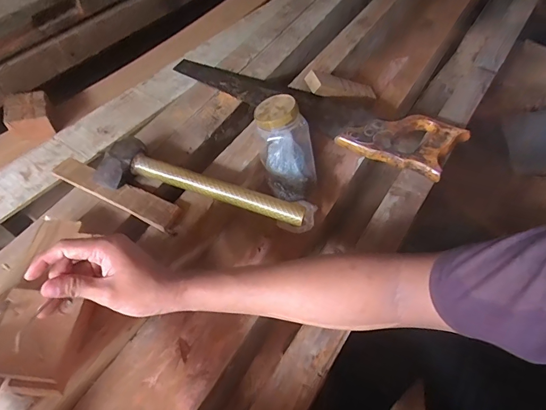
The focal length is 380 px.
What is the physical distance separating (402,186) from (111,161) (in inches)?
16.70

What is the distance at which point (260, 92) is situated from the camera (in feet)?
2.243

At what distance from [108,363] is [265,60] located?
570mm

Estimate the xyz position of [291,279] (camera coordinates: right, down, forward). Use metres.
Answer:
(0.020, 0.080, 0.404)

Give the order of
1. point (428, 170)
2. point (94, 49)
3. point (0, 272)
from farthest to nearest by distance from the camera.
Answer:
point (94, 49) → point (428, 170) → point (0, 272)

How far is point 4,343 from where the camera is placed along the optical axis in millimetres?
363

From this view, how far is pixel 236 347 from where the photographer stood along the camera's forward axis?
1.563 ft

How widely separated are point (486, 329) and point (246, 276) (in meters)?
0.232

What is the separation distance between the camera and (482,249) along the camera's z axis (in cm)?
33.8

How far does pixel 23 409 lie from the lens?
38.4 cm

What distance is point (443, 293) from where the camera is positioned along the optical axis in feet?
1.136

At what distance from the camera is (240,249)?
580 mm

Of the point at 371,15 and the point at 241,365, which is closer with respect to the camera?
the point at 241,365

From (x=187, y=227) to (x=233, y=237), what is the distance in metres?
0.082

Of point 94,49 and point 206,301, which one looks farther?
point 94,49

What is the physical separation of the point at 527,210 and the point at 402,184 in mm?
804

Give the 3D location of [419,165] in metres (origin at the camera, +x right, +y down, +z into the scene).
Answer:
(0.221, -0.059, 0.575)

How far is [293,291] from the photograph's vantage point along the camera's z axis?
0.403 metres

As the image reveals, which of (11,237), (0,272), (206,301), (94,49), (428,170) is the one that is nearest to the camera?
(206,301)

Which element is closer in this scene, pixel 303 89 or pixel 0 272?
pixel 0 272

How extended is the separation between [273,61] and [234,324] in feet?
1.630

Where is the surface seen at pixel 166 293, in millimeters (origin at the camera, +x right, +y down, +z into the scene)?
(-112, 92, 395)

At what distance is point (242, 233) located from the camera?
1.883 feet
